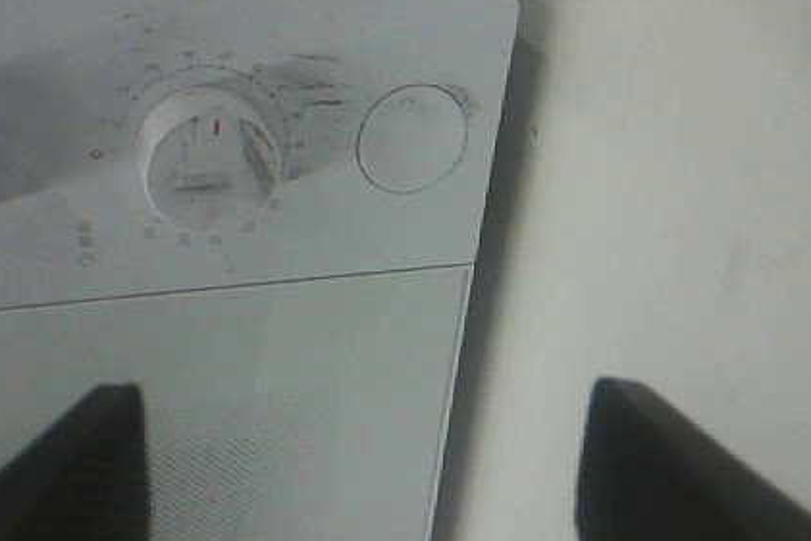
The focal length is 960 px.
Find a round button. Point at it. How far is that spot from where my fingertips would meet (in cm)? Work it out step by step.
Where the fingertips would meet: pixel (361, 450), depth ≈ 12.0 cm
Round button: pixel (413, 137), depth ≈ 28.8 cm
Ahead = object depth − fingertip depth = 28.8 − 12.0 = 16.8 cm
Right of the fingertips ≈ 1.6 cm
Down from the fingertips ≈ -5.0 cm
Straight-line distance = √(ahead² + right² + down²) = √(16.8² + 1.6² + (-5.0)²) = 17.6 cm
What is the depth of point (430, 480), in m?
0.358
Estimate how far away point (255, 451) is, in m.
0.326
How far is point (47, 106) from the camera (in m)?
0.250
